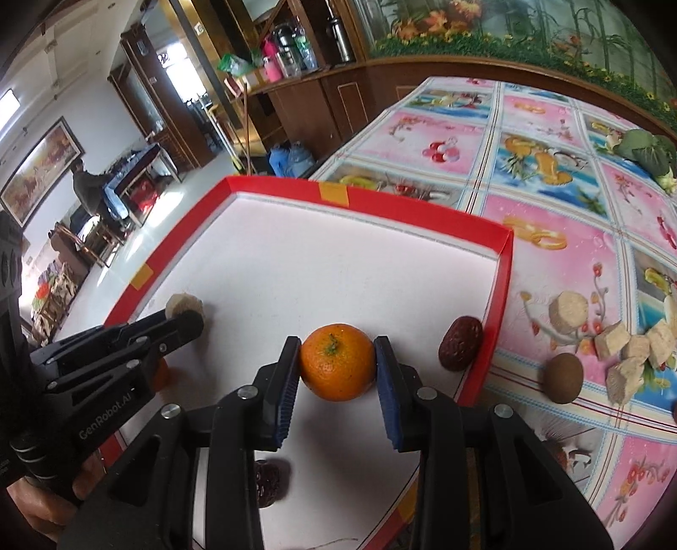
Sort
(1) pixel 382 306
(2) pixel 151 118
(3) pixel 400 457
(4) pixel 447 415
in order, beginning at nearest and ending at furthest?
(4) pixel 447 415 → (3) pixel 400 457 → (1) pixel 382 306 → (2) pixel 151 118

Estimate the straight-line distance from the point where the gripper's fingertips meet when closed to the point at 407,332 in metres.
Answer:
0.04

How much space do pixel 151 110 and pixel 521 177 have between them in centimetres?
453.4

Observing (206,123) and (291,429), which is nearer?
(291,429)

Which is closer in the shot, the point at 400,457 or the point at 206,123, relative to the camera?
the point at 400,457

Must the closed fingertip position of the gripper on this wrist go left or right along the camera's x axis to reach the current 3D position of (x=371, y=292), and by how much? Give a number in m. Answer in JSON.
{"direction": "right", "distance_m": 0.020}

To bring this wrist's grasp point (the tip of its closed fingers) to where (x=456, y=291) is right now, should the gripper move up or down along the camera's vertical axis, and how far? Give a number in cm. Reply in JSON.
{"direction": "up", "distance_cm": 3.0}

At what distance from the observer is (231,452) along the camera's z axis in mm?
51

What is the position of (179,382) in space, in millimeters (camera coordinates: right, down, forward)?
(-107, 71, 146)

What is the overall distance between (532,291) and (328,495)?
0.526 ft

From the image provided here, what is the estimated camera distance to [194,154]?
9.423 feet

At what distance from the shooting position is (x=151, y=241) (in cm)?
221.1

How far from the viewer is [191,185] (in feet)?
9.00

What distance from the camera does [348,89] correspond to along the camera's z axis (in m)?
1.08

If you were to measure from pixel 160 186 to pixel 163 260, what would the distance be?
162.65 inches

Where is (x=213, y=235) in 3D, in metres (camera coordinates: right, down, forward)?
(-0.118, -0.042, 0.229)

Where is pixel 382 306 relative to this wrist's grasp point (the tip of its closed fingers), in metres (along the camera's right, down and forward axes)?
(0.025, -0.021, 0.015)

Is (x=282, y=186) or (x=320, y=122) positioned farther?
(x=320, y=122)

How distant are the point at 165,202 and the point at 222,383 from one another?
3.58 meters

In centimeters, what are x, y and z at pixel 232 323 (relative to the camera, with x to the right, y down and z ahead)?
(-6.8, 2.9, 16.3)

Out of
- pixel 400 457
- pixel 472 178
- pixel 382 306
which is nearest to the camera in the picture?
pixel 400 457

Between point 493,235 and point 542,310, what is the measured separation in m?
0.06

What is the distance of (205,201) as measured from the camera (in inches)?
9.12

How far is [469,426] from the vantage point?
64mm

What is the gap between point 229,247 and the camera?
211 millimetres

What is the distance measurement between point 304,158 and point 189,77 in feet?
9.83

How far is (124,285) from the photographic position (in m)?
1.90
